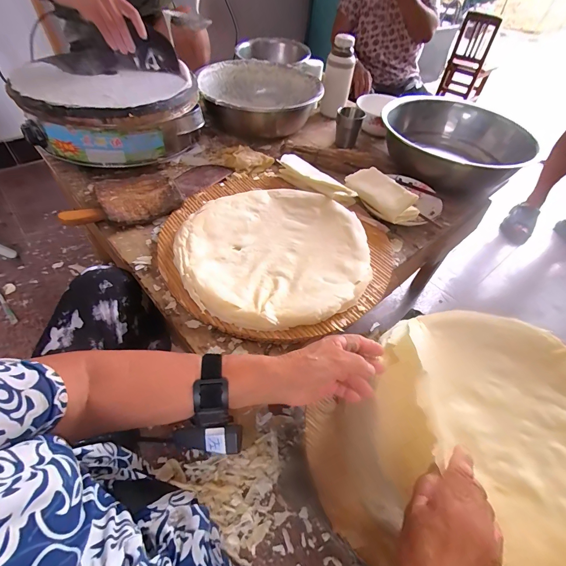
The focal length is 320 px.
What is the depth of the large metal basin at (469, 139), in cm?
82.5
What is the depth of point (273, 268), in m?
0.54
